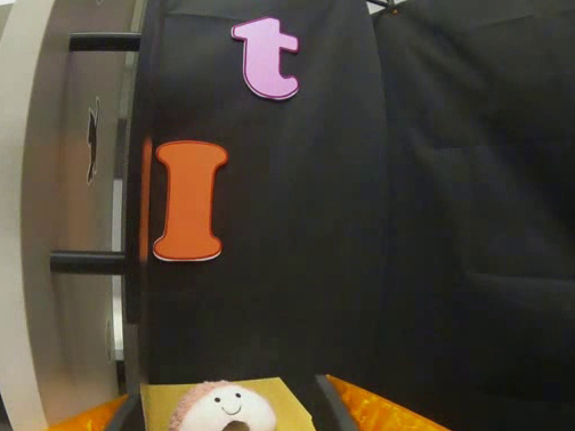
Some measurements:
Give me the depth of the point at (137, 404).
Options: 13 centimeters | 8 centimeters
13 centimeters
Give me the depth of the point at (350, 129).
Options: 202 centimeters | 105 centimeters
105 centimeters
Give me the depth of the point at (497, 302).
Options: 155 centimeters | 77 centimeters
77 centimeters
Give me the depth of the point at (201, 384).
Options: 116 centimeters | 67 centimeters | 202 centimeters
67 centimeters
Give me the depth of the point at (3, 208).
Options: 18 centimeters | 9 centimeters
9 centimeters
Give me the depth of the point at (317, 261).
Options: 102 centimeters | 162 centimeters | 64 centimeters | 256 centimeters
102 centimeters
